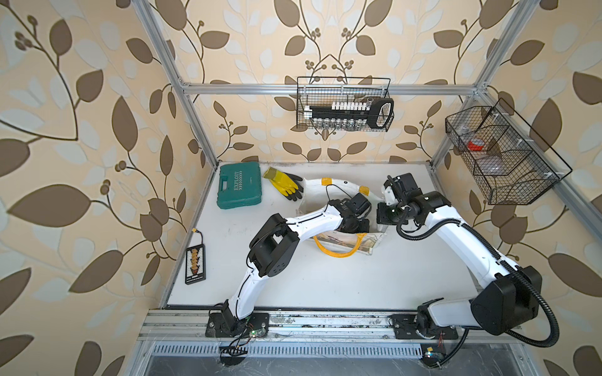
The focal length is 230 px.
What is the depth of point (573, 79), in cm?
60.7
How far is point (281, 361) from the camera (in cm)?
69.7
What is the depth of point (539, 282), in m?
0.413
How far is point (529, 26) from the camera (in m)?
0.743
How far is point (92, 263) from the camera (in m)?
0.581
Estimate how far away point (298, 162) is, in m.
1.231
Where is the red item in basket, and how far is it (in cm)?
(474, 145), 82.1 cm
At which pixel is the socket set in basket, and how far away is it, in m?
(377, 112), 0.850 m
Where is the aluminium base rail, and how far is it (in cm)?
(161, 326), 76.6 cm
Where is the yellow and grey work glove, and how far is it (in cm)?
(288, 184), 110.9 cm
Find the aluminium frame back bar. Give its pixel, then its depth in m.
(190, 90), 0.937 m
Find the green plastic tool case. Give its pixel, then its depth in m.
(239, 184), 1.075 m
